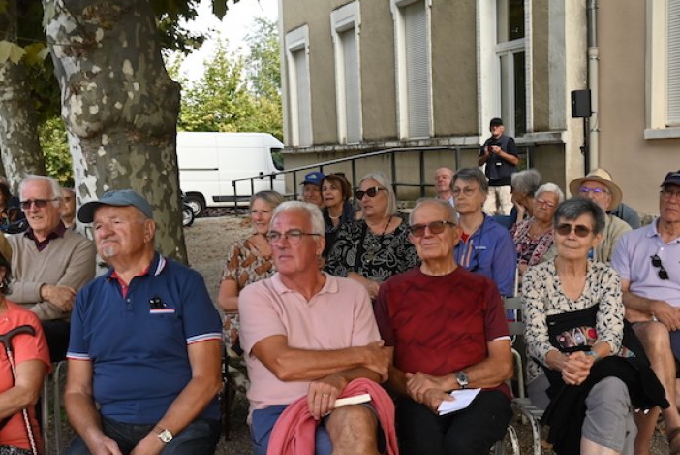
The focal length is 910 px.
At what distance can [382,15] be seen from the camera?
1657 centimetres

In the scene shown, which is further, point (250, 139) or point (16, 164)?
point (250, 139)

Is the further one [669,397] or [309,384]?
[669,397]

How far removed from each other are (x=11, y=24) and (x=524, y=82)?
6.79m

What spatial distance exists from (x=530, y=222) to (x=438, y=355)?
2.80 meters

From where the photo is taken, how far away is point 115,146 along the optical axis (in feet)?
18.6

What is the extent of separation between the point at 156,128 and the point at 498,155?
666 centimetres

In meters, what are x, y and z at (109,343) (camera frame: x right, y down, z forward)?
(-0.90, 0.46, 3.63)

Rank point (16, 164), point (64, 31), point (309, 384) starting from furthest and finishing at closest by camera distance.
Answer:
point (16, 164) → point (64, 31) → point (309, 384)

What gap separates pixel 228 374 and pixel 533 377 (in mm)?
2072

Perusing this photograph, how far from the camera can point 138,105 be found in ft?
18.5

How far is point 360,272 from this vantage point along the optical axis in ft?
17.9

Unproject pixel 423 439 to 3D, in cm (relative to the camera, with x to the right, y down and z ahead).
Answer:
(32, 81, 344)

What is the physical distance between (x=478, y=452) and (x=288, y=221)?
119 cm

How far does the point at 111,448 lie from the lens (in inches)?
131

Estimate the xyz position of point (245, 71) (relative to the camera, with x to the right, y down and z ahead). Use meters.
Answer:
(-6.02, -10.02, 60.43)

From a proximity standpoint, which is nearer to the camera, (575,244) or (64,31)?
(575,244)

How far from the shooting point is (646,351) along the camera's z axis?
14.6 ft

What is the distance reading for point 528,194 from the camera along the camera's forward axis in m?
6.85

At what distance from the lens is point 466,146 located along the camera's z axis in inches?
551

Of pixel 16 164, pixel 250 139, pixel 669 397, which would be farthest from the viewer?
pixel 250 139

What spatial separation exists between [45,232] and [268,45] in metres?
61.4

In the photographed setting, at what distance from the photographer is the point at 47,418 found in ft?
20.1
